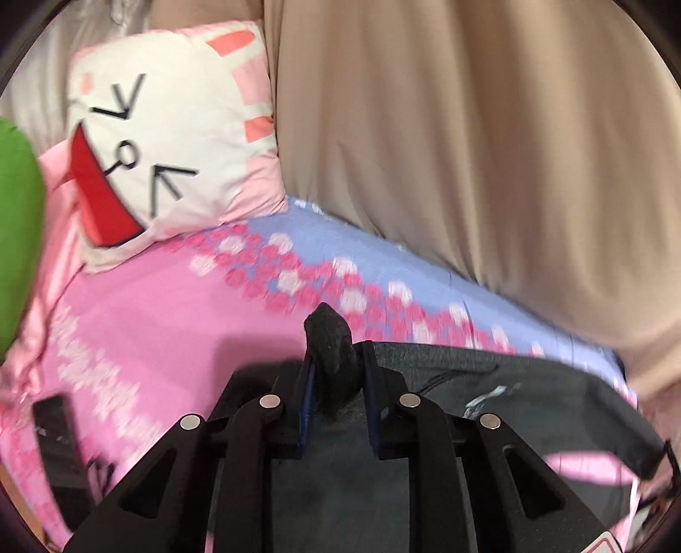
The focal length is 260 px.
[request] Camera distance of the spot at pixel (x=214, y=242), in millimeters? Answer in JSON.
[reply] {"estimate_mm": 362}
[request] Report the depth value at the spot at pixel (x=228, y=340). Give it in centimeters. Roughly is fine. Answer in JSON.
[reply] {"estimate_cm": 27}
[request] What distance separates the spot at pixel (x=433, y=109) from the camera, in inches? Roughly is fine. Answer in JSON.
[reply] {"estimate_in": 10}
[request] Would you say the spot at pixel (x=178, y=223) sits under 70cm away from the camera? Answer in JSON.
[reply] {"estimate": true}
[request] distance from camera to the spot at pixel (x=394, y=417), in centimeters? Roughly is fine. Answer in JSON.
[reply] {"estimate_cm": 7}
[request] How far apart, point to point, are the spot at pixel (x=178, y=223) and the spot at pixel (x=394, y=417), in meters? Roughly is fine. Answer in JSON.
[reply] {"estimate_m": 0.36}
